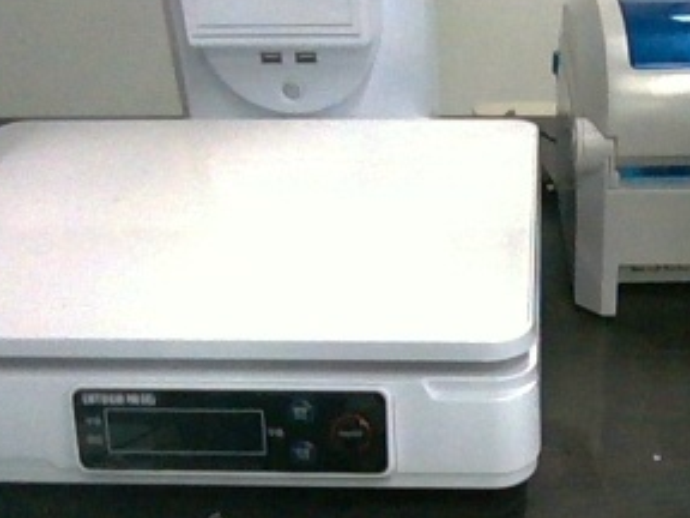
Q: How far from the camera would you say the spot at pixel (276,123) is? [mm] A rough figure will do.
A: Roughly 650 mm
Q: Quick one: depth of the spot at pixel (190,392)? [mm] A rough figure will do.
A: Roughly 406 mm
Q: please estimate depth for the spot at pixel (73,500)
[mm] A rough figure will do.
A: Roughly 452 mm
